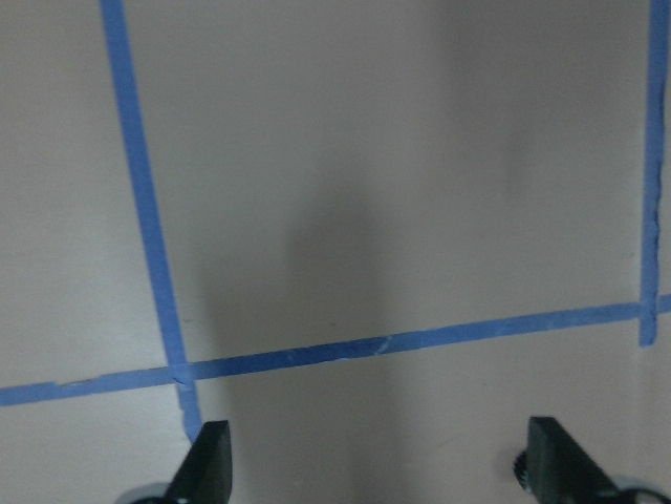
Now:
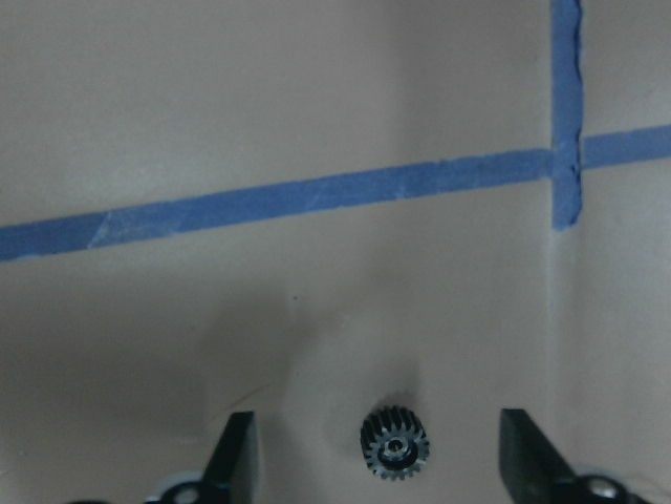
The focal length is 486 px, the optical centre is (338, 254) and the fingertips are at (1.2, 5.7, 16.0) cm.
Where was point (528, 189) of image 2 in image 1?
[625, 324]
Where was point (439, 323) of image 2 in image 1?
[566, 401]
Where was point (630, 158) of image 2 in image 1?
out of view
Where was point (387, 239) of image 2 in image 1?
[540, 352]
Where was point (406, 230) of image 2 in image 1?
[551, 347]
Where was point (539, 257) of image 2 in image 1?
[629, 363]
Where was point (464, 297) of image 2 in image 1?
[582, 386]
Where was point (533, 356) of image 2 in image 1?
[622, 422]
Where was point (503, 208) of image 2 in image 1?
[609, 335]
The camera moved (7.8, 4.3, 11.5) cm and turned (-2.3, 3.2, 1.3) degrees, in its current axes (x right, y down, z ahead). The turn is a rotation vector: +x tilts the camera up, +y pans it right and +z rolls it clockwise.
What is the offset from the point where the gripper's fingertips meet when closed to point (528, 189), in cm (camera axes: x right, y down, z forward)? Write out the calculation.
In image 1: (625, 324)
Lens distortion: small
With the camera's turn undone = (625, 324) rotated by (2.3, -3.2, -1.3) degrees = (590, 296)
Disparity in y = 296 - 189 = 107 px
Pixels from centre = 296 - 254 = 42 px
Depth = (focal length × move down - pixels from centre × move ahead) / disparity = (486 × 4.3 - 42 × 11.5) / 107 = (2089.8 - 483) / 107 = 1606.8 / 107 = 15.0 cm
Right of the camera = (x - centre x) × depth / focal length = (528 - 338) × 15.0 / 486 = 5.9 cm
Down from the camera = (y - centre y) × depth / focal length = (189 - 254) × 15.0 / 486 = -2.0 cm
Offset = (right, down, depth) - fingertips = (5.9, -2.0, 15.0) - (1.2, 5.7, 16.0) = (4.7, -7.7, -1.0) cm
Between the fingers? no
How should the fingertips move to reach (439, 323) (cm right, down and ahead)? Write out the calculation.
In image 1: (566, 401)
Lens distortion: small
With the camera's turn undone = (566, 401) rotated by (2.3, -3.2, -1.3) degrees = (534, 372)
Disparity in x = 534 - 439 = 95 px
Pixels from centre = 534 - 338 = 196 px
Depth = (focal length × move right - pixels from centre × move ahead) / disparity = (486 × 7.8 - 196 × 11.5) / 95 = (3790.8 - 2254) / 95 = 1536.8 / 95 = 16.2 cm
Right of the camera = (x - centre x) × depth / focal length = (439 - 338) × 16.2 / 486 = 3.4 cm
Down from the camera = (y - centre y) × depth / focal length = (323 - 254) × 16.2 / 486 = 2.3 cm
Offset = (right, down, depth) - fingertips = (3.4, 2.3, 16.2) - (1.2, 5.7, 16.0) = (2.2, -3.4, 0.2) cm
Between the fingers? no
